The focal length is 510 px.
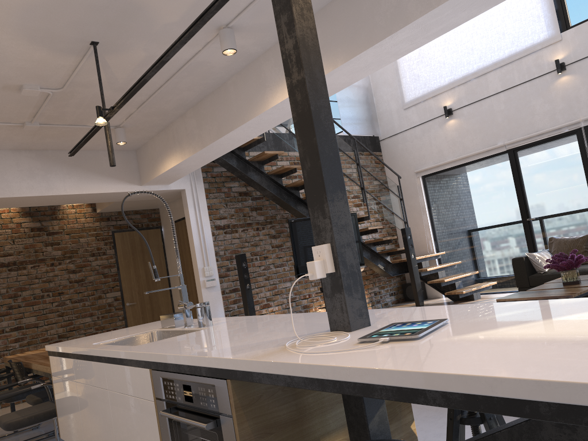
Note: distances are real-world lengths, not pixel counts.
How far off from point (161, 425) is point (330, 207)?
1.13 m

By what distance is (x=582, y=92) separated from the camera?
21.2ft

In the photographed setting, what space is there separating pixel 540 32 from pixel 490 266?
10.9ft

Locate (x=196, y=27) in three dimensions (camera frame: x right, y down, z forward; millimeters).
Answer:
(-454, -930, 2363)

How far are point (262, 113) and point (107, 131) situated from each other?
1.31 meters

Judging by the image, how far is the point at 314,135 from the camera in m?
1.70

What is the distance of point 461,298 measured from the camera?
7.56 m

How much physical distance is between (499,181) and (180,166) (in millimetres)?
4683

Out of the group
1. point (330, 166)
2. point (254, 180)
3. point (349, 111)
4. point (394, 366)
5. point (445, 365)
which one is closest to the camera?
point (445, 365)

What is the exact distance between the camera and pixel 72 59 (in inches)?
143

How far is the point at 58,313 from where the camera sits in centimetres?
704

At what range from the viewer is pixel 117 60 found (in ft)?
12.4

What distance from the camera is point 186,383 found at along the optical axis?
1.83 metres

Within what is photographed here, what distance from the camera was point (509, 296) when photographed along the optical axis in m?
4.45

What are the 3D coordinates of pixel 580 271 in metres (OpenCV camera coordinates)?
(3.11, 0.47, 5.51)

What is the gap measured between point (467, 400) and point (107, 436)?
2.23 meters

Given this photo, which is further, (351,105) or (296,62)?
(351,105)

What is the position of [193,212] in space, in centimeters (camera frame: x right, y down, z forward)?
(-130, -21, 659)

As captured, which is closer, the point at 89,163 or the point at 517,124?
the point at 89,163

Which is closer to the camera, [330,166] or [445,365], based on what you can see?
[445,365]

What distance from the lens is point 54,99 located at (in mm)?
4282

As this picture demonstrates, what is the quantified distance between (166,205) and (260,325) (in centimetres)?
104

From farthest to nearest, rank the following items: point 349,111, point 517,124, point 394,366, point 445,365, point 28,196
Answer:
point 349,111
point 517,124
point 28,196
point 394,366
point 445,365
